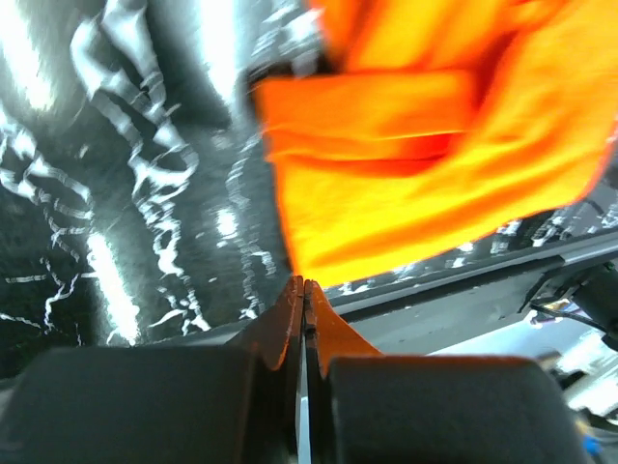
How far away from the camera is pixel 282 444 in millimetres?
66

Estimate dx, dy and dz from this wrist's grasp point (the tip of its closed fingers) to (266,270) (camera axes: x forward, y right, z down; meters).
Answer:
(0.099, -0.027, 0.003)

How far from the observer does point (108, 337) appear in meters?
0.234

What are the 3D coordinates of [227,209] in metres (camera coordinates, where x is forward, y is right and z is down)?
(0.202, -0.045, -0.014)

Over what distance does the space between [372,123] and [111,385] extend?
0.152m

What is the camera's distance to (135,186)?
173 mm

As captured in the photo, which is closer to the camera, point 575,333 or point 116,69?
point 116,69

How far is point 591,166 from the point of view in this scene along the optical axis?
0.263m

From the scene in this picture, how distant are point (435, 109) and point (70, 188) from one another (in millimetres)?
165

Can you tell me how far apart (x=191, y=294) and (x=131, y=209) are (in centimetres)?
7.5

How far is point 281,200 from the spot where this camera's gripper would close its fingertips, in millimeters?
67

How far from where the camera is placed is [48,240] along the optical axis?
175 mm

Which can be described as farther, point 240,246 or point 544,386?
point 240,246

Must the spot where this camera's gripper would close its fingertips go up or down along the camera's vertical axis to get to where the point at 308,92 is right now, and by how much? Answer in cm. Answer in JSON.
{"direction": "up", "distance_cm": 7.9}

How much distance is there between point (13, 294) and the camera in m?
0.187

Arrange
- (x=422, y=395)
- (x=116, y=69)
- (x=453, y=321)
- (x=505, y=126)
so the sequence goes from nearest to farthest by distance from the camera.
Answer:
1. (x=422, y=395)
2. (x=116, y=69)
3. (x=505, y=126)
4. (x=453, y=321)

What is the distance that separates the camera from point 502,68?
0.175 metres

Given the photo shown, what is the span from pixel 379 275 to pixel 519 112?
0.152 metres

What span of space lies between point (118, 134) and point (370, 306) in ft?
0.828

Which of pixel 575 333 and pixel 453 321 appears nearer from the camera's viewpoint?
pixel 453 321

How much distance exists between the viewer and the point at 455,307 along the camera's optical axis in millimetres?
398

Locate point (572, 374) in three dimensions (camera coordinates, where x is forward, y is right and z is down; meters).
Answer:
(1.038, 0.730, 0.387)

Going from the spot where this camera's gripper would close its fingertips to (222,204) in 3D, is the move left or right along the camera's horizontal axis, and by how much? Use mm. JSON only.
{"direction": "left", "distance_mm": 45}

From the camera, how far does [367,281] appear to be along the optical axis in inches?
11.98

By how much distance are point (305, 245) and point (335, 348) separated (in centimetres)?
14.6

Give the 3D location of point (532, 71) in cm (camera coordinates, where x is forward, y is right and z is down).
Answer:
(19.6, 11.7, -8.7)

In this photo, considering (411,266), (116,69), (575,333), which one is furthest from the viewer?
(575,333)
